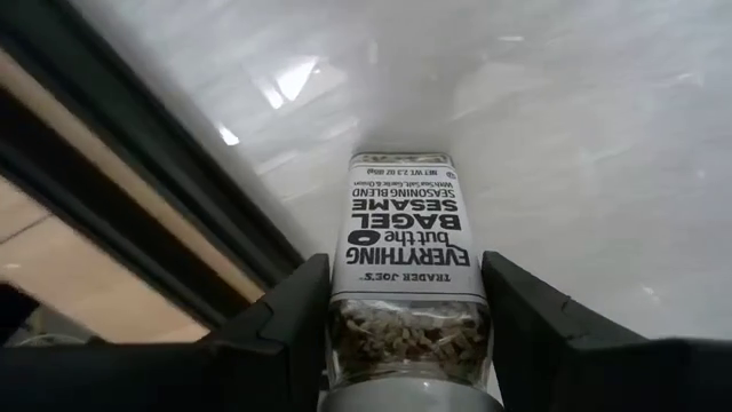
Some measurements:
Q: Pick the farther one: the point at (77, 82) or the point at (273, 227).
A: The point at (273, 227).
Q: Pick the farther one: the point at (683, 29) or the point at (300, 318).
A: The point at (683, 29).
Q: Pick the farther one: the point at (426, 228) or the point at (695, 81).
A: The point at (695, 81).
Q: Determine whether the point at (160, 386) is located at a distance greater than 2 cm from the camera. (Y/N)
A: Y.
